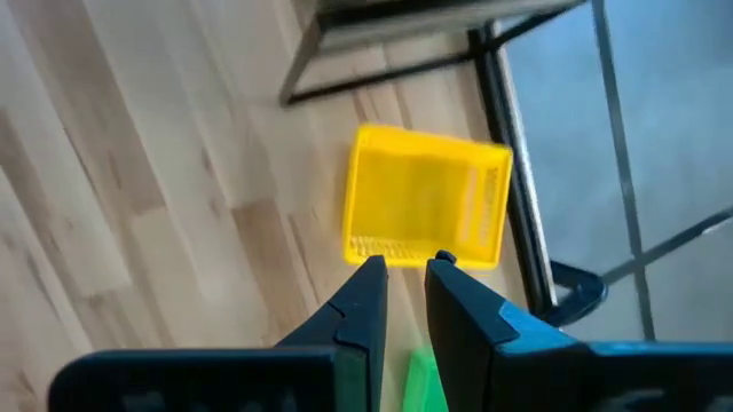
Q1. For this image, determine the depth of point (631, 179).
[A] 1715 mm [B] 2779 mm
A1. A

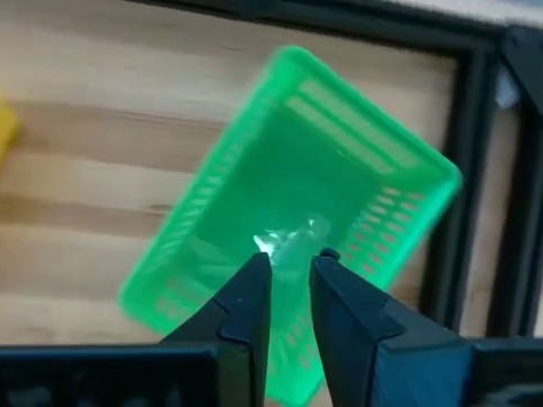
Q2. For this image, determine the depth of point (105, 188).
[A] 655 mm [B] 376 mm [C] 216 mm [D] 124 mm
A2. C

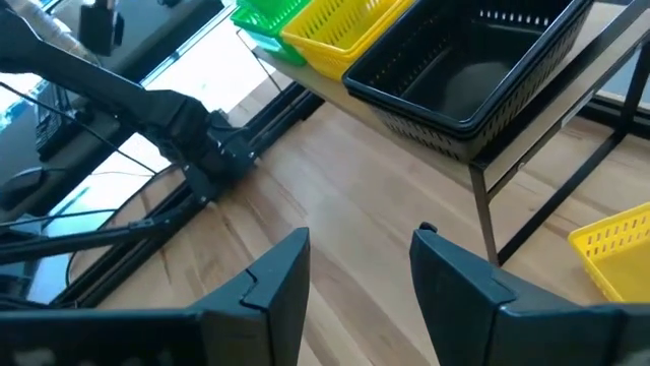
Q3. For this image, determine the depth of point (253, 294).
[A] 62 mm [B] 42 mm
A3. A

